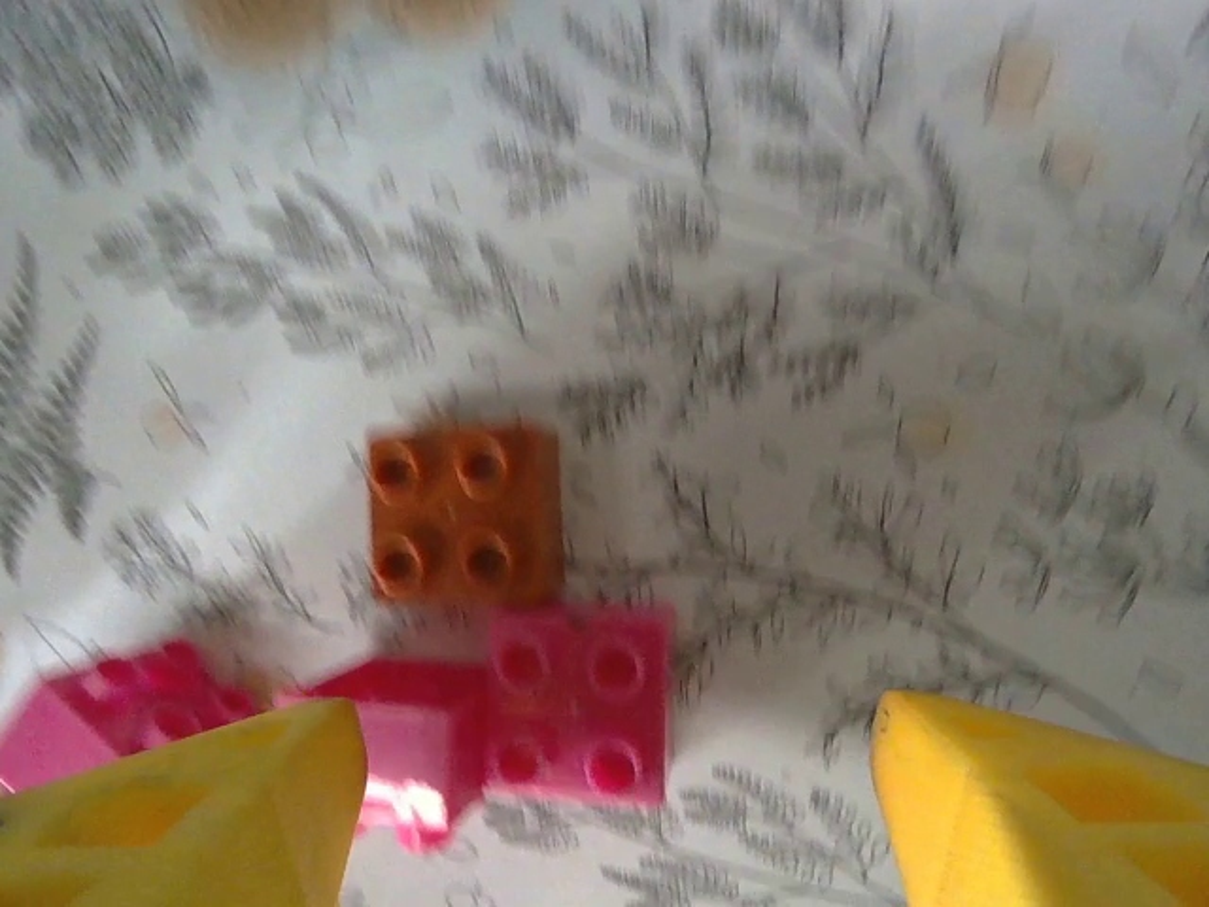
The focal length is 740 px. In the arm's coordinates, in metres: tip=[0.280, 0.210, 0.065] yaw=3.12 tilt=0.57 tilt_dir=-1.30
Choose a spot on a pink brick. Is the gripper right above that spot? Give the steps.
Pink brick: pixel (577, 703)
Spot straight below the gripper: (648, 687)
Gap right in the image ~ -0.012 m
Gap up in the image ~ -0.002 m
Image right, in the arm's axes = (cos(yaw), sin(yaw)) = (cos(3.12), sin(3.12)) = (-1.000, 0.022)
Image up, in the arm's axes = (-sin(yaw), cos(yaw)) = (-0.022, -1.000)
Move = gap right * image right + gap up * image up = -0.012 * (-1.000, 0.022) + (-0.002) * (-0.022, -1.000) = (0.012, 0.002) m
Goal = tip + move = (0.280, 0.210) + (0.012, 0.002) = (0.292, 0.212) m
Length of the move = sqrt(0.012**2 + 0.002**2) = 0.012 m
Lined up (within 0.02 m)? 0.012 < 0.02, so yes
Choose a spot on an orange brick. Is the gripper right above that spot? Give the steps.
Orange brick: pixel (465, 514)
Spot straight below the gripper: (648, 687)
Gap right in the image ~ -0.032 m
Gap up in the image ~ 0.028 m
Image right, in the arm's axes = (cos(yaw), sin(yaw)) = (cos(3.12), sin(3.12)) = (-1.000, 0.022)
Image up, in the arm's axes = (-sin(yaw), cos(yaw)) = (-0.022, -1.000)
Move = gap right * image right + gap up * image up = -0.032 * (-1.000, 0.022) + 0.028 * (-0.022, -1.000) = (0.031, -0.029) m
Goal = tip + move = (0.280, 0.210) + (0.031, -0.029) = (0.311, 0.181) m
Length of the move = sqrt(0.031**2 + (-0.029)**2) = 0.042 m
Lined up (within 0.02 m)? 0.042 >= 0.02, so no
